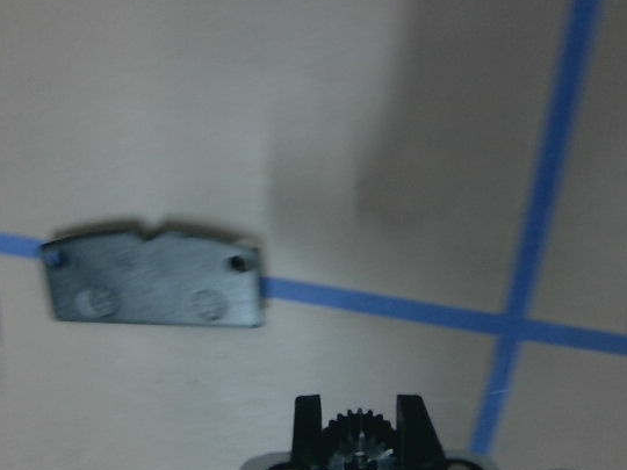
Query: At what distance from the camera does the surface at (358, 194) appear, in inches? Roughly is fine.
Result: Maybe 8 in.
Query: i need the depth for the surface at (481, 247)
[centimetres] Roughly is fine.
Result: Looks like 22 cm.
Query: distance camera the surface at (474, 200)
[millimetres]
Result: Around 212 mm.
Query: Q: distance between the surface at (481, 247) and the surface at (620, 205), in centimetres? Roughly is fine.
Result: Straight line: 5 cm.
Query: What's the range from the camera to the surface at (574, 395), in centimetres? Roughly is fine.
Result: Its depth is about 23 cm.
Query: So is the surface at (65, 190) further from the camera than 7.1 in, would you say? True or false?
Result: True.
